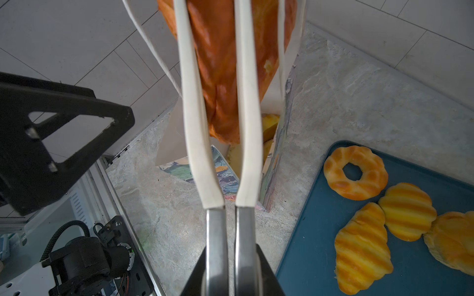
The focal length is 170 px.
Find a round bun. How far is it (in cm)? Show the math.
Pixel: (361, 189)
Endpoints: (338, 193), (372, 153)
Size in pixels = √((372 − 338)² + (193 − 153)²) = 52 px
Physical size ≈ 10.1 cm
Distance = focal length × physical size ÷ size in pixels = 170 × 10.1 ÷ 52 = 33.0 cm
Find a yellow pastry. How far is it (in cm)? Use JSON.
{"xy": [363, 252], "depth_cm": 26.9}
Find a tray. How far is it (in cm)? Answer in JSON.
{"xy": [420, 275], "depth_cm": 28.1}
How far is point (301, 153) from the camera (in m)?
0.384
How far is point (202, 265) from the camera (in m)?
0.069
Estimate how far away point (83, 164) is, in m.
0.125
